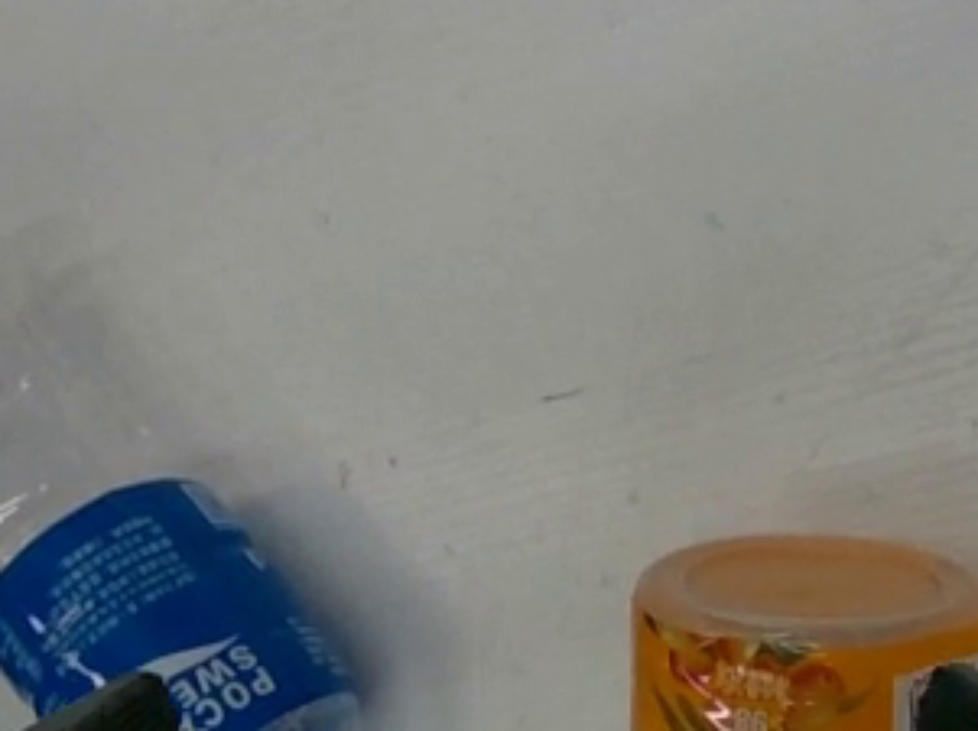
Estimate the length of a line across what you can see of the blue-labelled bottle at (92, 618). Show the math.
True span: about 6.1 cm
Opposite edges: (13, 684), (224, 511)
Span in pixels = sqrt((224 - 13)^2 + (684 - 511)^2) = 273 px
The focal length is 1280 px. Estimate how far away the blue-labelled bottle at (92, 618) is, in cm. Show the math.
Depth = focal length * true span / span in pixels = 1280 * 6.1 / 273 = 28.6 cm
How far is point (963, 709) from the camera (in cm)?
13.4
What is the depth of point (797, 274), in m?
0.273
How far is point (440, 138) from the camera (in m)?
0.311
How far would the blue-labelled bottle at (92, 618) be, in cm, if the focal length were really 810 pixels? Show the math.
Depth = focal length * true span / span in pixels = 810 * 6.1 / 273 = 18.1 cm
